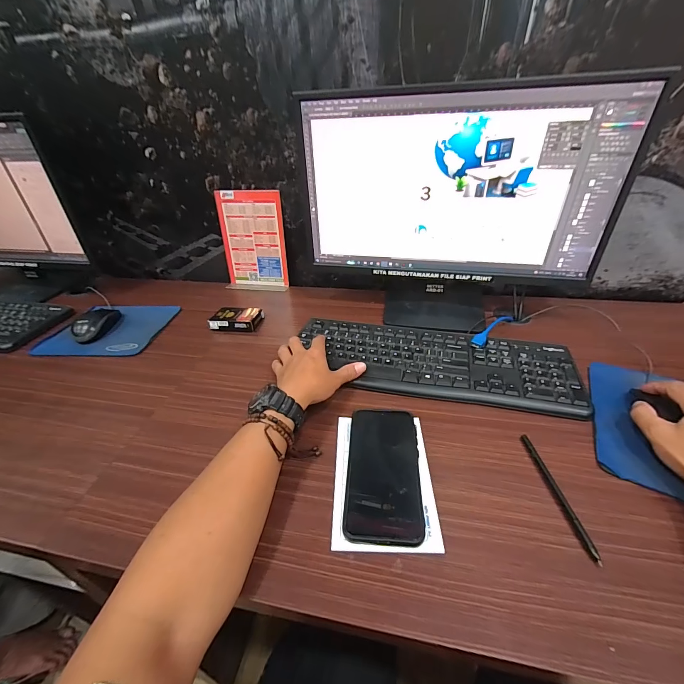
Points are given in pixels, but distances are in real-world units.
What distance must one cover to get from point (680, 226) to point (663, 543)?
0.586 meters

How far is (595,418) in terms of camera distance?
1.391 ft

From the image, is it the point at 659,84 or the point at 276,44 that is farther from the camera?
the point at 276,44

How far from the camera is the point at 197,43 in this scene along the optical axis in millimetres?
580

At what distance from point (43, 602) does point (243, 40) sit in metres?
1.259

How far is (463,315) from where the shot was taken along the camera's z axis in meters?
0.627

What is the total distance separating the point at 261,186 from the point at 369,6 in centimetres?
34.4

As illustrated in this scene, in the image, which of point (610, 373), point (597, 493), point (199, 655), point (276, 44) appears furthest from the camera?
point (276, 44)

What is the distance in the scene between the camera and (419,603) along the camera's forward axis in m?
0.281

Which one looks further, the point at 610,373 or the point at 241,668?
the point at 241,668

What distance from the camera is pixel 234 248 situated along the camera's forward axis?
0.774 meters

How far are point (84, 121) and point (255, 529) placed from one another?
892mm

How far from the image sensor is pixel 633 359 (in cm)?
50.7

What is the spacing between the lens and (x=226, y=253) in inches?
30.79

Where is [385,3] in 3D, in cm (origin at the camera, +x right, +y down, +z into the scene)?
(6.7, -52.0, 50.2)

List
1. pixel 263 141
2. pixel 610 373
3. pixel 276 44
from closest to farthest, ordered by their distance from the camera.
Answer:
pixel 610 373, pixel 276 44, pixel 263 141

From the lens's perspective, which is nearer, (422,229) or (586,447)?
(586,447)

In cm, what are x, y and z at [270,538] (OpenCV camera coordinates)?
(-7.1, 19.6, 32.6)

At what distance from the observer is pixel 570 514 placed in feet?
1.074

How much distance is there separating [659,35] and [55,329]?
111.6 cm

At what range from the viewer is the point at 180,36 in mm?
577

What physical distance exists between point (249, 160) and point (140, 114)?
0.239m

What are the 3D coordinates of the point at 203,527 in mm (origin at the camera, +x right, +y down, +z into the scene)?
(-115, 153, 271)
